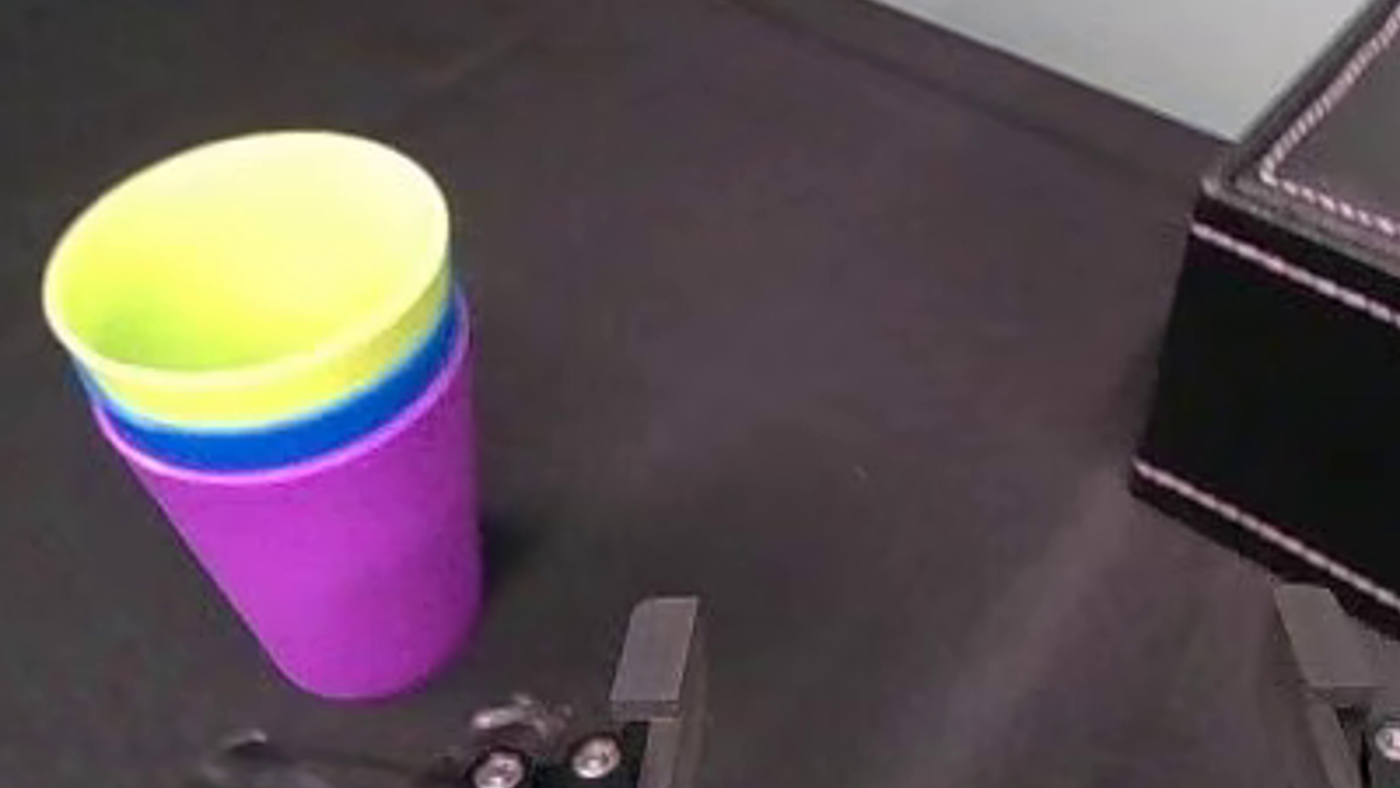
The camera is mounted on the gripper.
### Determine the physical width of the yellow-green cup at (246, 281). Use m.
To grasp the yellow-green cup at (246, 281), the gripper must open about 0.061 m.

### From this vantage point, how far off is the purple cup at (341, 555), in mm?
The purple cup at (341, 555) sits 243 mm from the camera.

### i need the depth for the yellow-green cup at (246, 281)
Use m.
The distance from the camera to the yellow-green cup at (246, 281) is 0.258 m.

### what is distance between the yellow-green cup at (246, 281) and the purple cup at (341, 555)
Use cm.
The yellow-green cup at (246, 281) and the purple cup at (341, 555) sit about 5.6 cm from each other.

